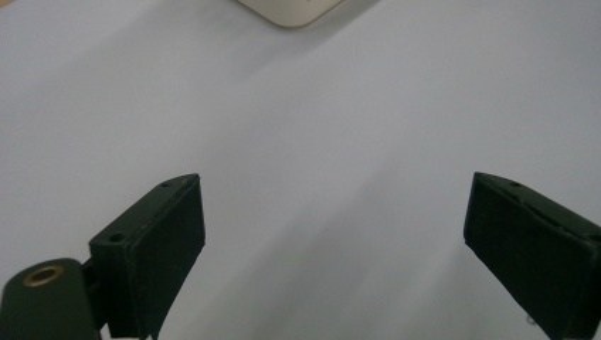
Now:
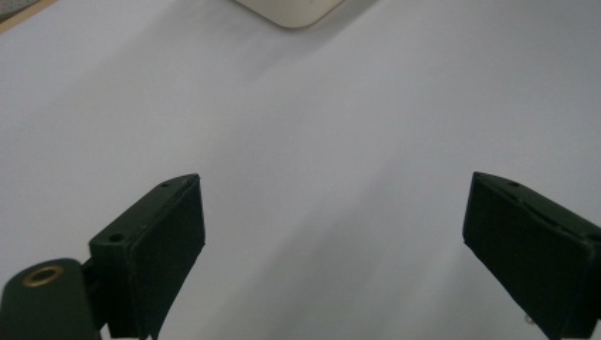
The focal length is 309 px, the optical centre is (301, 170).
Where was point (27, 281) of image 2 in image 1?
on the gripper
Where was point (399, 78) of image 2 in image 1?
[393, 82]
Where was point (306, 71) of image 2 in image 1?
[301, 71]
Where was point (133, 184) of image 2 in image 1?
[118, 180]
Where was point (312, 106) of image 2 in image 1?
[306, 107]
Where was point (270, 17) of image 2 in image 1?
[265, 15]
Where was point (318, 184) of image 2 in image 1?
[309, 186]
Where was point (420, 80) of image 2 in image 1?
[415, 85]
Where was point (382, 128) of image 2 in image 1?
[375, 131]
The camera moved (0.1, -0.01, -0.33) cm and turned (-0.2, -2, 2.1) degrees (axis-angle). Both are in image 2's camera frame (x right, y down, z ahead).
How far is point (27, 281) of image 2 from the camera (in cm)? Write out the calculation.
Same point in image 1: it moves with the camera, so can't triangulate
Depth ≈ 5.8 cm
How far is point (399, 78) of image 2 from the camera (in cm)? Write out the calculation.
Same point in image 1: (393, 82)
Lens distortion: small
Corrected for the turn = (393, 82) rotated by (0.2, 2, -2.1) degrees = (402, 76)
Parallax in x = 402 − 399 = 3 px, too small to triangulate
Depth ≈ 18.4 cm
